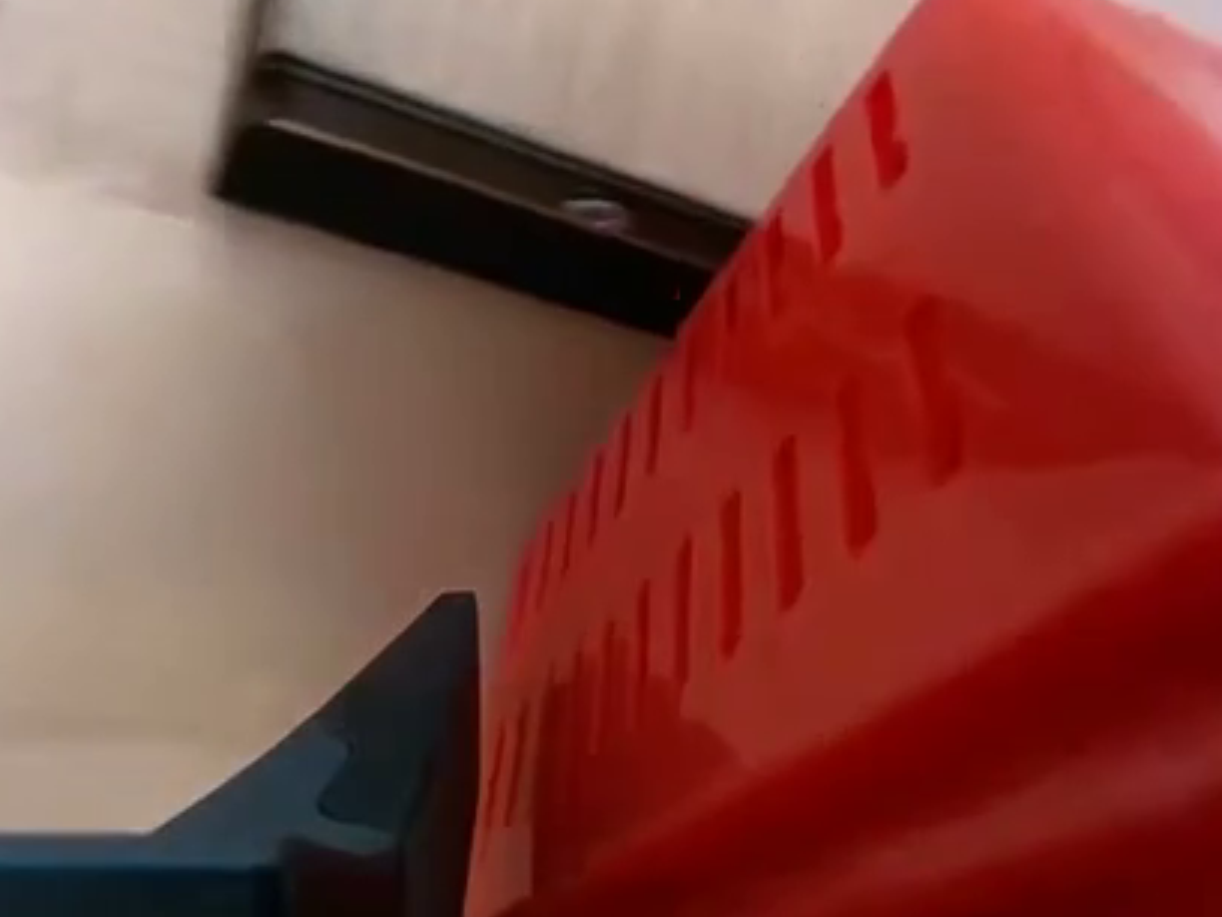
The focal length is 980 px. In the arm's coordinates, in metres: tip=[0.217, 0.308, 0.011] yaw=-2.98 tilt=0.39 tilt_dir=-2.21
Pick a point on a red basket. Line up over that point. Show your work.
Red basket: pixel (971, 690)
Spot straight below the gripper: (575, 626)
Offset right in the image ≈ 0.001 m
Offset up in the image ≈ 0.011 m (measured in the arm's xy plane; from this camera angle, the point appears below the landing spot)
Image right, in the arm's axes = (cos(yaw), sin(yaw)) = (cos(-2.98), sin(-2.98)) = (-0.987, -0.161)
Image up, in the arm's axes = (-sin(yaw), cos(yaw)) = (0.161, -0.987)
Move = offset right * image right + offset up * image up = 0.001 * (-0.987, -0.161) + 0.011 * (0.161, -0.987) = (0.001, -0.011) m
New position = tip + move = (0.217, 0.308) + (0.001, -0.011) = (0.218, 0.297) m
Distance to move = sqrt(0.001^2 + (-0.011)^2) = 0.011 m
Already lined up (within 0.02 m)? 0.011 < 0.02, so yes
